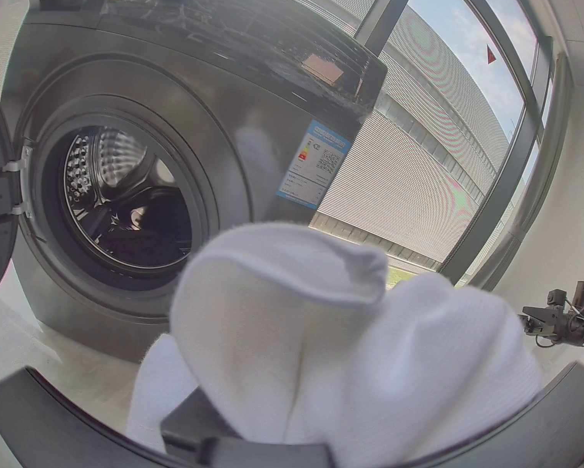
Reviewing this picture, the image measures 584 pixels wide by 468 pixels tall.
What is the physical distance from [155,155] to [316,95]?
8.57 inches

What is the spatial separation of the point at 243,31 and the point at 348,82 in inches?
5.85

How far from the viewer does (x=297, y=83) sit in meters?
0.201

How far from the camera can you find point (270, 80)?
0.630ft

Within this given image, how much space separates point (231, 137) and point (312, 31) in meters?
0.175

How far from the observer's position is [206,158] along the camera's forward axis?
0.750 ft

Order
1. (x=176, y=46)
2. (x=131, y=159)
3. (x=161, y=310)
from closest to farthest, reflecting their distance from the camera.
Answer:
(x=176, y=46) → (x=131, y=159) → (x=161, y=310)

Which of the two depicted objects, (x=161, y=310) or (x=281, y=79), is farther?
(x=161, y=310)

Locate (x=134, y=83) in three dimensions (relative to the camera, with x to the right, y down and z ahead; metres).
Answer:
(-0.186, -0.168, 0.156)

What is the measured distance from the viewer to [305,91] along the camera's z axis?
208 mm

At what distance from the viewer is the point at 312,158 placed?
0.256 meters

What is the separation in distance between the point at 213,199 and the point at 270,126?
0.392ft

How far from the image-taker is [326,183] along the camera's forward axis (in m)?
0.278

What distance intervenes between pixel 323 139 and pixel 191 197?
0.189 m

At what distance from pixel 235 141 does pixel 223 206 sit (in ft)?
0.294

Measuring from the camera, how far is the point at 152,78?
160 mm

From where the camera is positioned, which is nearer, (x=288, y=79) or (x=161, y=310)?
(x=288, y=79)

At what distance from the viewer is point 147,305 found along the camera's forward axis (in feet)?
1.044

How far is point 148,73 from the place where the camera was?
0.505ft

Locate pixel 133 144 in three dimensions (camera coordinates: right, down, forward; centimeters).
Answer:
(-20.4, -10.8, 20.0)

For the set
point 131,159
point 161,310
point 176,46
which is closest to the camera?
point 176,46

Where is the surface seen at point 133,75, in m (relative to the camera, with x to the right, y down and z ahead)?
(-0.186, -0.175, 0.150)

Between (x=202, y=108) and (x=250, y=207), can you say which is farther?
(x=250, y=207)
